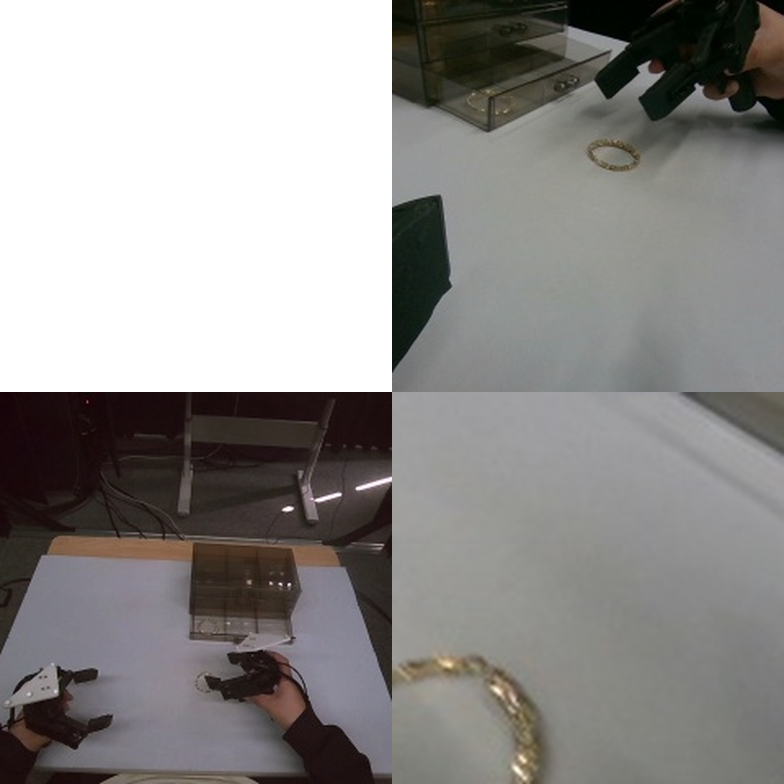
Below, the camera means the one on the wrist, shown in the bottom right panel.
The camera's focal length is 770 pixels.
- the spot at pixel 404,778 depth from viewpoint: 13.7 cm
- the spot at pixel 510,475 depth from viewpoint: 17.8 cm
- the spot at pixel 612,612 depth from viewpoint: 15.6 cm
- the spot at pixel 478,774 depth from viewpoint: 13.8 cm
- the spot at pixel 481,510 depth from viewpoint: 17.2 cm
